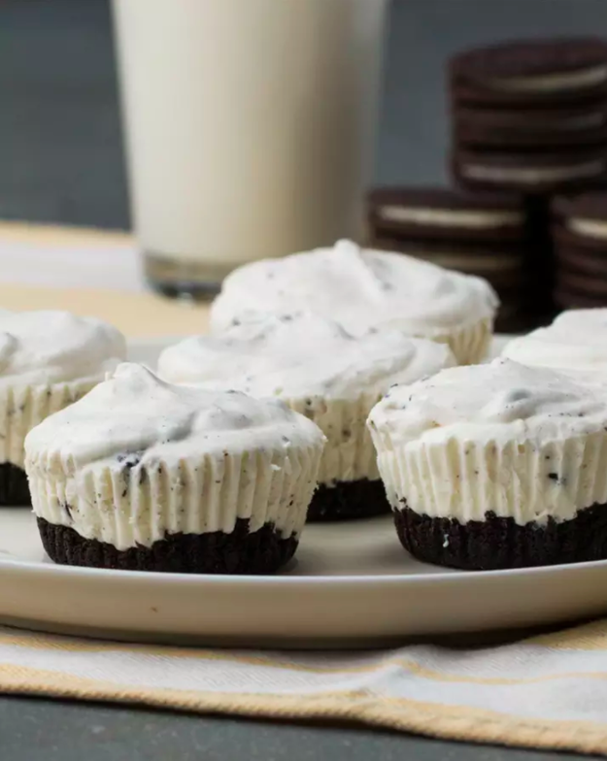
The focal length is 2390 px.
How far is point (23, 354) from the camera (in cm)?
54.2
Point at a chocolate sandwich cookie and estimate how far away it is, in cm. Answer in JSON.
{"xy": [445, 215], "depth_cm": 78.4}
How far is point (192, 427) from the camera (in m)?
0.479
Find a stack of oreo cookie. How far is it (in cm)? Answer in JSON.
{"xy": [460, 238], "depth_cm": 78.7}
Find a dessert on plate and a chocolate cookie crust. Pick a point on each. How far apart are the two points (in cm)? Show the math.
Dessert on plate: at (171, 477), depth ≈ 47.1 cm
Chocolate cookie crust: at (177, 550), depth ≈ 47.8 cm
Offset in the image plane ≈ 1.5 cm
Depth offset = 47.8 − 47.1 = 0.7 cm
Distance = √(offset in the image plane² + depth offset²) = √(1.5² + 0.7²) = 1.7 cm
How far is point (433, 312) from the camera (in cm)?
60.3
